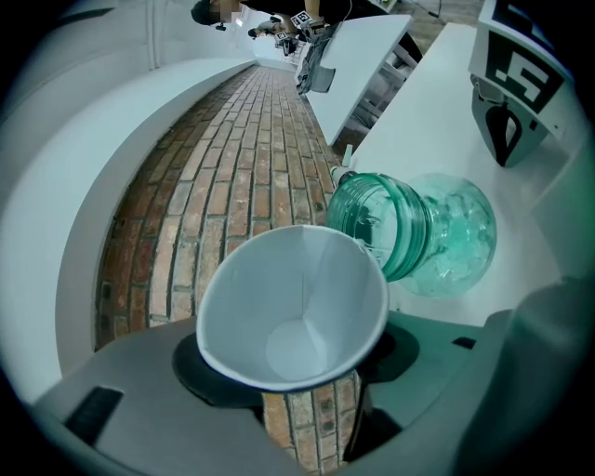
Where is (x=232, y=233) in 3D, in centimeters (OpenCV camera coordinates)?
(-14.9, -0.6, 32.0)

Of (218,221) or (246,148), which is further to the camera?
(246,148)

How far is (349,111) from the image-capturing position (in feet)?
1.303

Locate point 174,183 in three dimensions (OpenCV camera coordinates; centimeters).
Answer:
(-35.6, -15.6, 32.5)

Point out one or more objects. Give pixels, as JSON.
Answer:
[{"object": "white paper cup", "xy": [292, 312]}, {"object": "clear green bottle", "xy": [413, 229]}]

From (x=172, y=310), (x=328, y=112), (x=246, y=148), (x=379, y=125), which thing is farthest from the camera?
(x=328, y=112)

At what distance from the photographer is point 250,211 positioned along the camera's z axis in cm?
35.7

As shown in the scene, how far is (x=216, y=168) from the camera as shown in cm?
38.4

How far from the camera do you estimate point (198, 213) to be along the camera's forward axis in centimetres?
31.5

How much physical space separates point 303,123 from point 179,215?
30.45 inches

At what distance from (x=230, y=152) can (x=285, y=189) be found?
0.248 m

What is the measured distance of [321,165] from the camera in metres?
0.526

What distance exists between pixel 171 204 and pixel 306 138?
621mm

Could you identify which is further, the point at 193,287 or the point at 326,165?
the point at 326,165

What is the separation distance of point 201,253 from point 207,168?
0.905 feet

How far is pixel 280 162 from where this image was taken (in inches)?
18.41

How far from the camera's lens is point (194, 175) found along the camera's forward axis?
355 millimetres

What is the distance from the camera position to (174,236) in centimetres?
27.6
